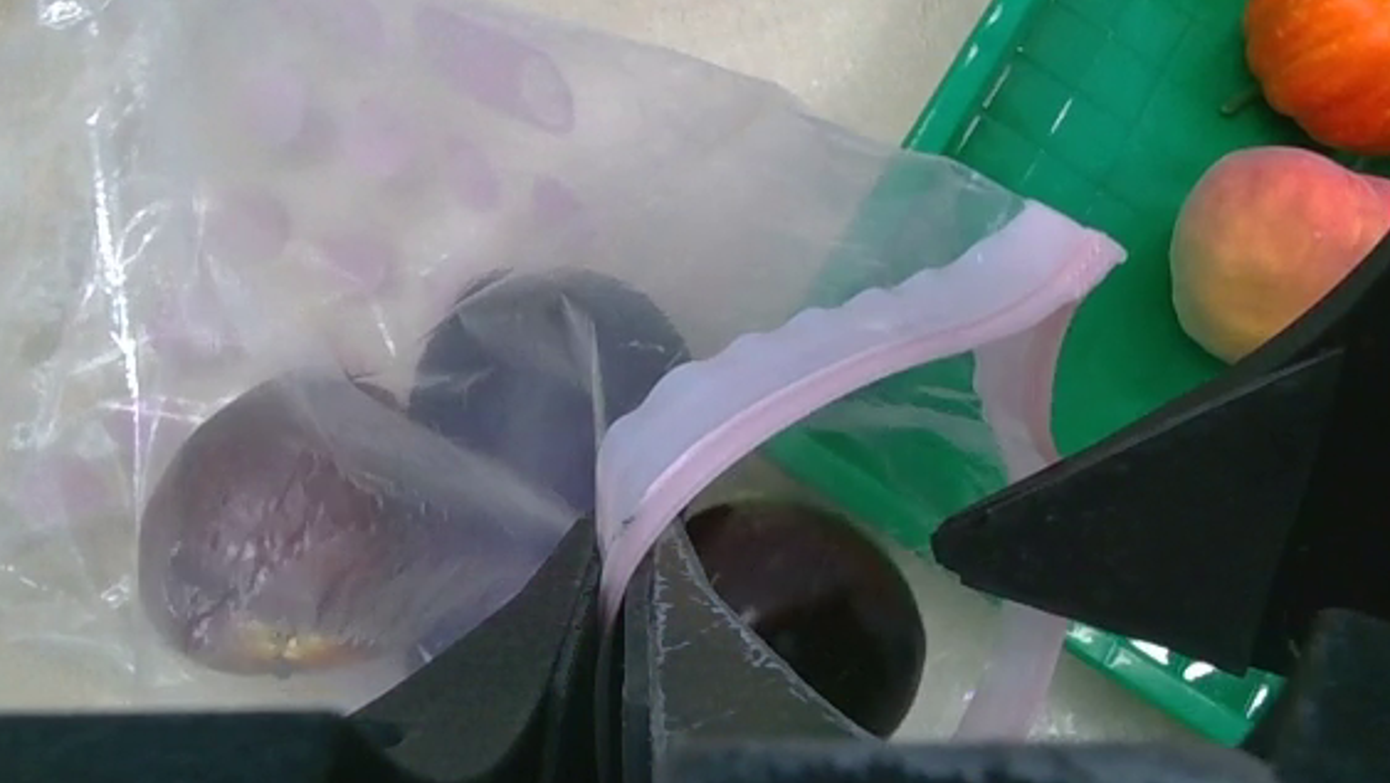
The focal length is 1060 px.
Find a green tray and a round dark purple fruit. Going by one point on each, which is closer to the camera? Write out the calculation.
Green tray: at (1097, 72), depth ~ 39.1 cm
Round dark purple fruit: at (813, 586), depth ~ 21.7 cm
Depths: 21.7 < 39.1
Closer to the camera: round dark purple fruit
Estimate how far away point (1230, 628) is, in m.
0.17
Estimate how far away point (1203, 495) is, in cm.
16.3
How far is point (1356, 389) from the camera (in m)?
0.14
